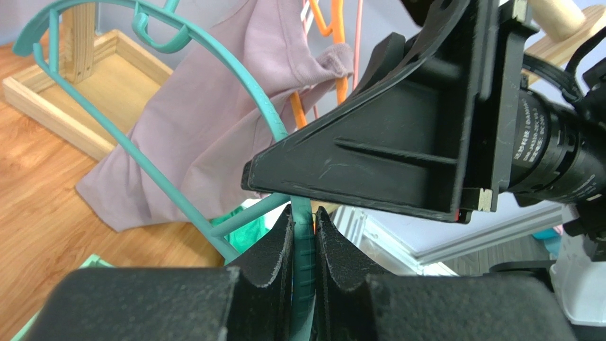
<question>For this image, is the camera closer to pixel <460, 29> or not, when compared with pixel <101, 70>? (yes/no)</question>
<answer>yes</answer>
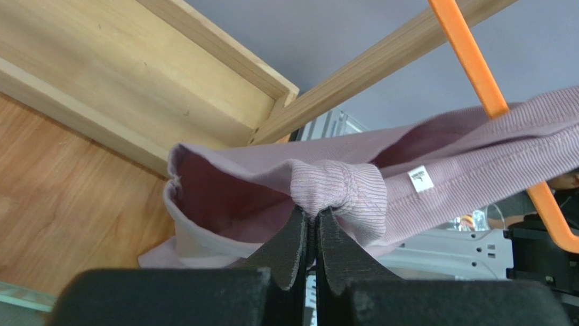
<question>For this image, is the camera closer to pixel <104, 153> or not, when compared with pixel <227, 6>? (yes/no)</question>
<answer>yes</answer>
